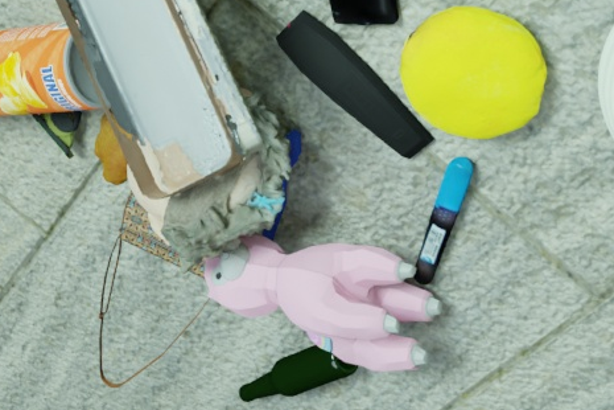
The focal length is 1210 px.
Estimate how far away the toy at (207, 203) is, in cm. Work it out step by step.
Edges: (132, 241), (290, 123)
True size across the line of sight ≈ 14.0 cm
Size in the image = √((290 − 132)² + (241 − 123)²) = 197 px
Distance from the camera = focal length × true size / size in the image = 1210 × 14.0 / 197 = 86.0 cm
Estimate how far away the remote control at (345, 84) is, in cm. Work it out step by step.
Edges: (288, 24), (423, 149)
True size across the line of sight ≈ 12.4 cm
Size in the image = √((423 − 288)² + (149 − 24)²) = 184 px
Distance from the camera = focal length × true size / size in the image = 1210 × 12.4 / 184 = 81.5 cm
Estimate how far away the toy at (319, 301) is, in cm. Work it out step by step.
Edges: (204, 261), (427, 361)
True size across the line of sight ≈ 17.6 cm
Size in the image = √((427 − 204)² + (361 − 261)²) = 244 px
Distance from the camera = focal length × true size / size in the image = 1210 × 17.6 / 244 = 87.3 cm
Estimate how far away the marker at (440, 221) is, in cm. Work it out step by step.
Edges: (464, 156), (422, 285)
True size across the line of sight ≈ 9.4 cm
Size in the image = √((464 − 422)² + (285 − 156)²) = 136 px
Distance from the camera = focal length × true size / size in the image = 1210 × 9.4 / 136 = 83.6 cm
